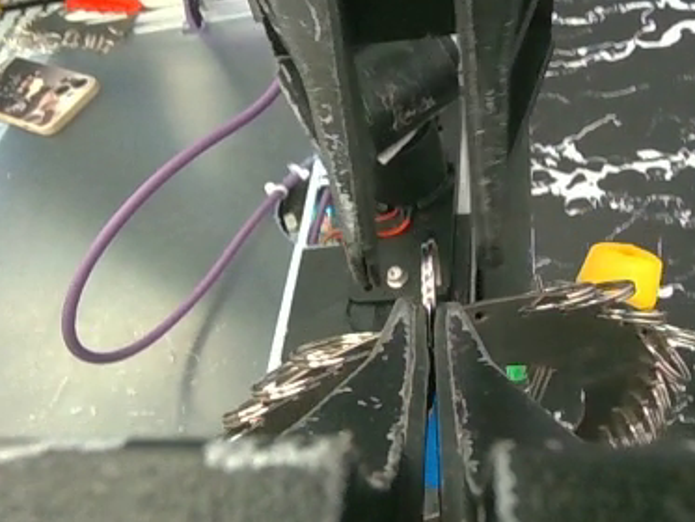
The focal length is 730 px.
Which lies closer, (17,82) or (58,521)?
(58,521)

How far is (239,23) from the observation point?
0.73 meters

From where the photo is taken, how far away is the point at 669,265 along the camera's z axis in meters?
0.43

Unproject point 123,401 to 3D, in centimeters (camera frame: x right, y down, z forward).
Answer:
(-14.5, 9.2, 50.6)

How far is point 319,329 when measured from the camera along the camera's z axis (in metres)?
0.48

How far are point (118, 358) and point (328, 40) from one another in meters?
0.37

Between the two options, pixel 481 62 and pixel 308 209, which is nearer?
pixel 481 62

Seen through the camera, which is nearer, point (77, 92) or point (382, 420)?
point (382, 420)

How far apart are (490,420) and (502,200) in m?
0.07

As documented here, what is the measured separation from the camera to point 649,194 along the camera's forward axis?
0.47 m

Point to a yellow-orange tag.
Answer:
(617, 267)

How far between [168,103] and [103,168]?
8.5cm

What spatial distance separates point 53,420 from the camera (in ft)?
1.69

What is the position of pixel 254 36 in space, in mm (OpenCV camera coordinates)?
(-89, -218, 714)

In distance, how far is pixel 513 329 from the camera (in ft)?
0.50

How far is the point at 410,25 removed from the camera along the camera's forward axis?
188 millimetres

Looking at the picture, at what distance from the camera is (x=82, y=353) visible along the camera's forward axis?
44.4 centimetres

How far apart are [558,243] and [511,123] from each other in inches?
13.23
